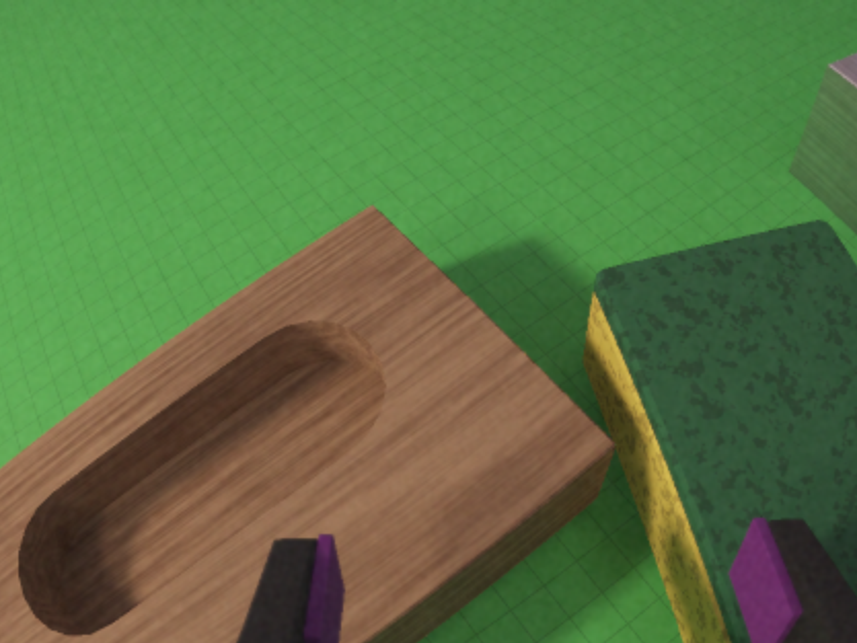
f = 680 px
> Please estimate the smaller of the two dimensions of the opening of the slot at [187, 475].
1.4 inches
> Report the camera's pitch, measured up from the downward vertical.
34 deg
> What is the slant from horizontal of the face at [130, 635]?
0 deg
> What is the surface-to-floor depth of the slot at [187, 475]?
0.7 inches
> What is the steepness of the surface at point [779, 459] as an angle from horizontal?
0 deg
